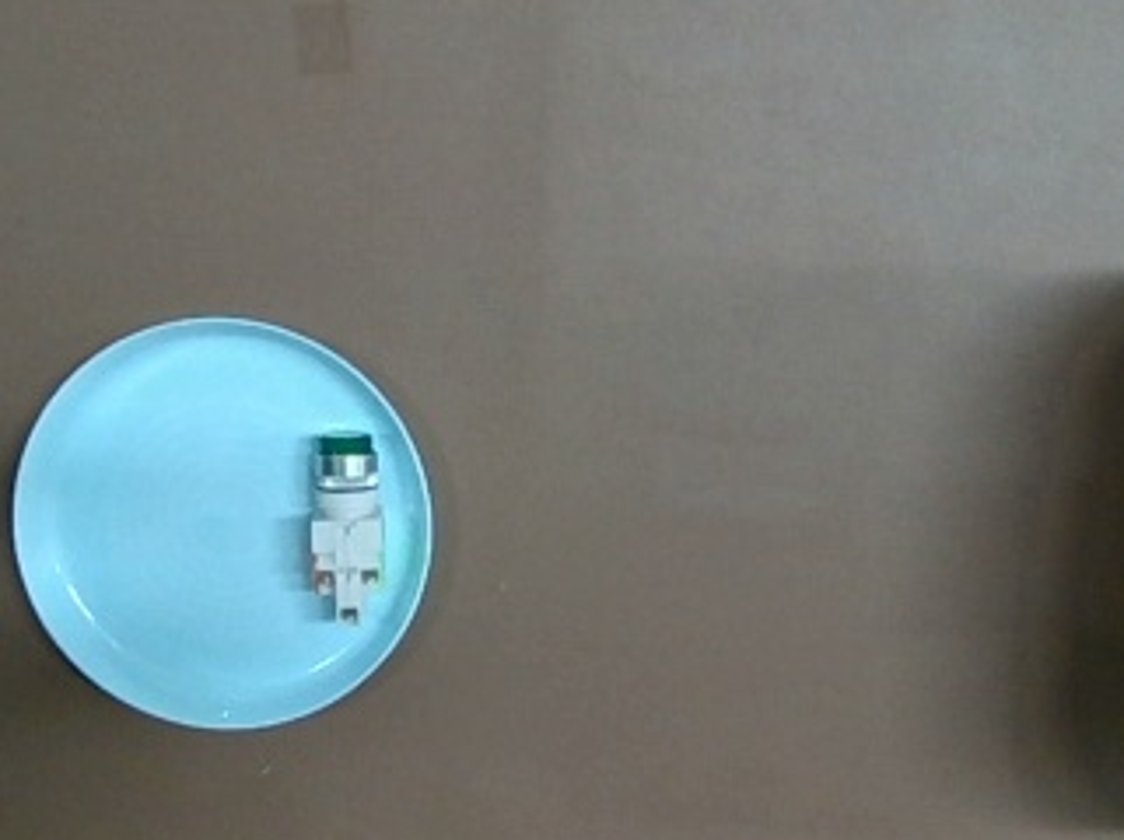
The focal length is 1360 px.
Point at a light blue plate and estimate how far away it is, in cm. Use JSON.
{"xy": [162, 463], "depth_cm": 60.7}
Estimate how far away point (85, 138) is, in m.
0.590
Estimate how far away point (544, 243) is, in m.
0.593
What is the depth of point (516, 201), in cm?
59.1
